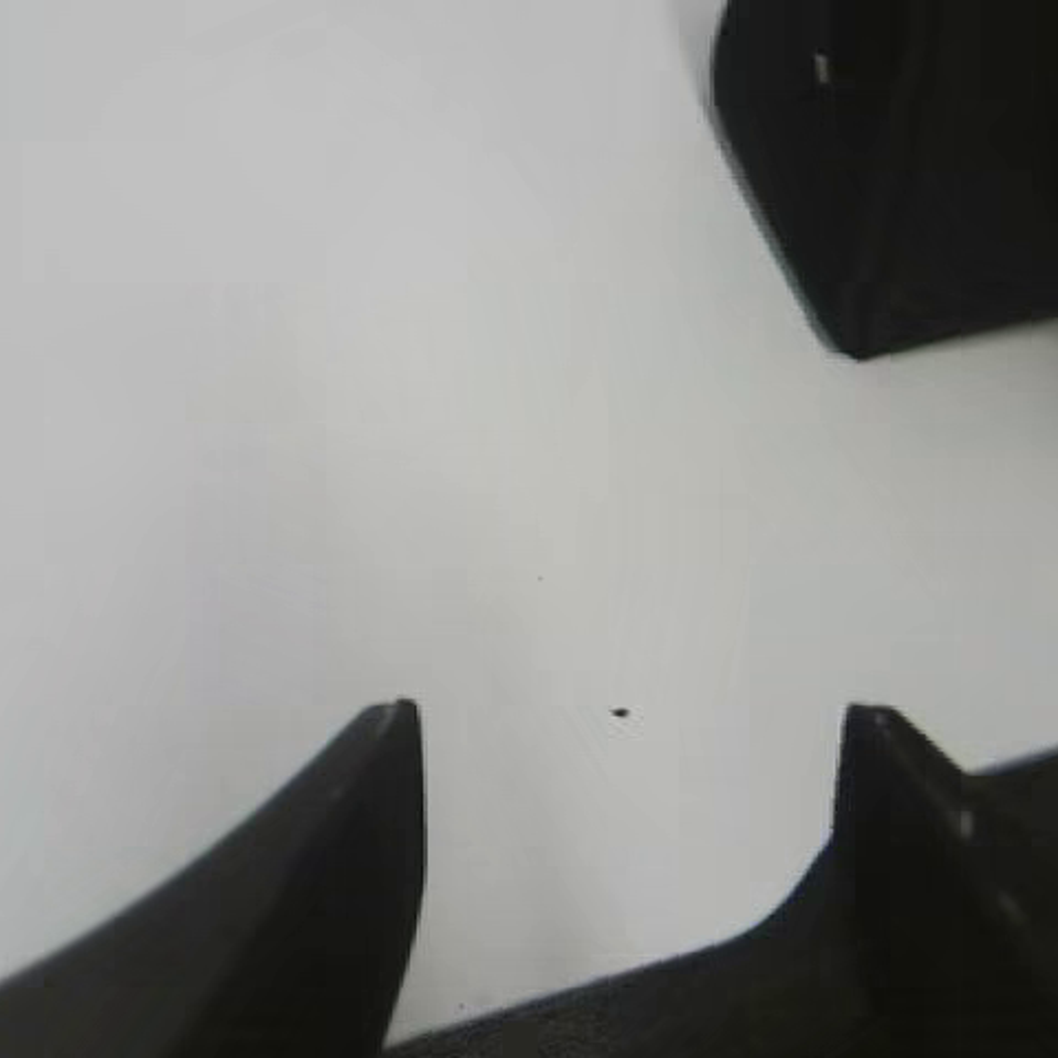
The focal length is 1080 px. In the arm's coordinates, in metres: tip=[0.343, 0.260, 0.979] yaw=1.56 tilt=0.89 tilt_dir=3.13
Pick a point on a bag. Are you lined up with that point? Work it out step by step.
Bag: pixel (929, 186)
Spot straight below the gripper: (616, 990)
Gap right in the image ≈ 0.104 m
Gap up in the image ≈ 0.240 m
Image right, in the arm's axes = (cos(yaw), sin(yaw)) = (cos(1.56), sin(1.56)) = (0.011, 1.000)
Image up, in the arm's axes = (-sin(yaw), cos(yaw)) = (-1.000, 0.011)
Move = gap right · image right + gap up · image up = 0.104 · (0.011, 1.000) + 0.240 · (-1.000, 0.011) = (-0.239, 0.107) m
New position = tip + move = (0.343, 0.260) + (-0.239, 0.107) = (0.104, 0.367) m
Distance to move = √((-0.239)² + 0.107²) = 0.262 m
Lined up (within 0.02 m)? 0.262 ≥ 0.02, so no
